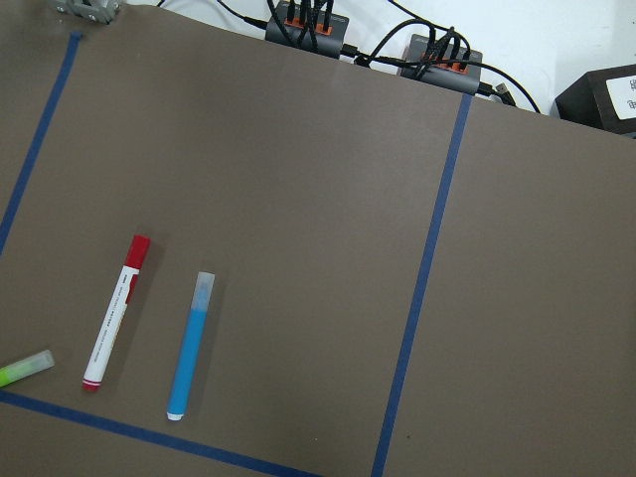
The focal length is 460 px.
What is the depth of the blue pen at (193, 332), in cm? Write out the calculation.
Actual span ≈ 13.3 cm
Edges: (174, 419), (207, 272)
Span in pixels = √((207 - 174)² + (419 - 272)²) = 151 px
Distance = focal length × actual span / span in pixels = 460 × 13.3 / 151 = 40.5 cm
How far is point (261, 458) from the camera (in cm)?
41.3
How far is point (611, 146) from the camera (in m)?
0.48
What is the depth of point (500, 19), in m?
0.61
